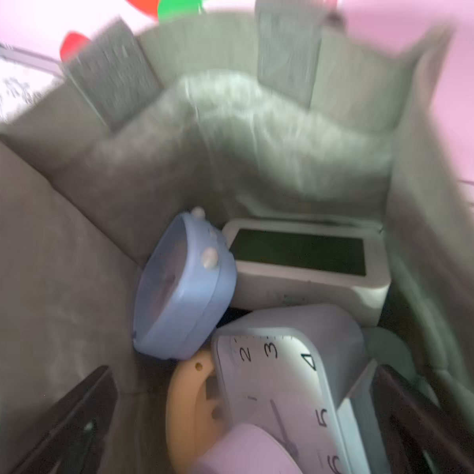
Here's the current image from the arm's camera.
L/R offset to the white digital clock at column 299, row 263 from the tips, in cm?
4.1 to the right
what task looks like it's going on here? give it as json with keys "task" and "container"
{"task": "picking clocks out of or placing them into a container", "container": "soft grey fabric bin"}
In image terms, is the blue round alarm clock at column 185, row 295 left of the end effector?
Yep
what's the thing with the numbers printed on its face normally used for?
telling the time
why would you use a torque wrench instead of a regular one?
it lets you tighten a bolt to a specific torque so it's not too loose or too tight.
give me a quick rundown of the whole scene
the camera is looking down into a soft grey fabric bin holding several small items, including a blue clock, a white one with a dark screen and a pale one with printed numbers. orange and pink items are partly visible near the bottom, and dark gripper fingers show at the lower corners. outside the bin there's a pink surface with some red and green shapes.
